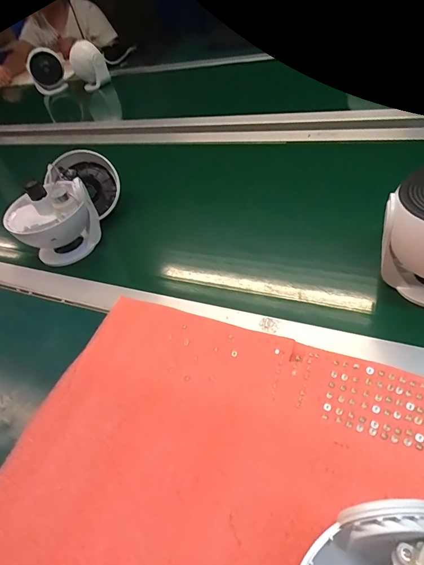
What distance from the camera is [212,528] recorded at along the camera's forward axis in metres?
0.255

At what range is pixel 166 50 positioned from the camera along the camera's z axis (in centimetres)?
134.3

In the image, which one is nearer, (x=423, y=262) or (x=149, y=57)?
(x=423, y=262)

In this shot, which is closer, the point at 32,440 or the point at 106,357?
the point at 32,440

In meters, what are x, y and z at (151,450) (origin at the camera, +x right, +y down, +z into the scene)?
(-0.049, 0.138, 0.300)

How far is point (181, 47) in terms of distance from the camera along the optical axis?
135.6 cm

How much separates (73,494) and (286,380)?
0.199m

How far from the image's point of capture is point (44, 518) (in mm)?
286

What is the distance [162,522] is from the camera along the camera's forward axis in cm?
26.3

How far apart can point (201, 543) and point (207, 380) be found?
0.125 meters

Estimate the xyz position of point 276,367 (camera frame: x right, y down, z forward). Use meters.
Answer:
(0.059, 0.078, 0.332)

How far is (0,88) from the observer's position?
127.7 cm

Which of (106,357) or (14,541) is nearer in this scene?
(14,541)

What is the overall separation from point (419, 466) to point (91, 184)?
56.0 cm

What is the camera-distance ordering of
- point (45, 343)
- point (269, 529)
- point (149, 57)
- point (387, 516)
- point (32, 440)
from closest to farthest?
point (387, 516) < point (269, 529) < point (32, 440) < point (45, 343) < point (149, 57)

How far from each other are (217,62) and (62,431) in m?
1.483

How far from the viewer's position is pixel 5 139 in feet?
3.661

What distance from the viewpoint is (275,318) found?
0.387 meters

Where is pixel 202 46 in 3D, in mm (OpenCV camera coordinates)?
(-37, -893, 1376)

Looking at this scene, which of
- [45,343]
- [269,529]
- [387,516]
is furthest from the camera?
[45,343]

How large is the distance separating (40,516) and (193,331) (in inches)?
7.87

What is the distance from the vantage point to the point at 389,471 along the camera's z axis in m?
0.258

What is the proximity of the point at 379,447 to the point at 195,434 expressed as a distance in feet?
0.464
